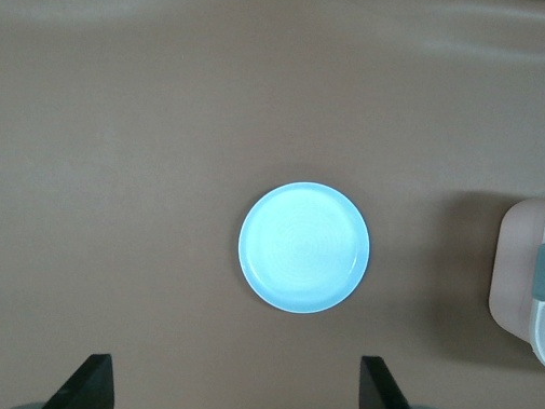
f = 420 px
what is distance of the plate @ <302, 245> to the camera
Roughly 23.8 inches.
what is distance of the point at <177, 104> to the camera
Roughly 23.8 inches.
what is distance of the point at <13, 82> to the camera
Roughly 23.2 inches.
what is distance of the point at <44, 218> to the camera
Roughly 23.1 inches.
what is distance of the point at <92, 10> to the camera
Roughly 23.6 inches.
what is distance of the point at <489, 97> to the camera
Roughly 25.0 inches.
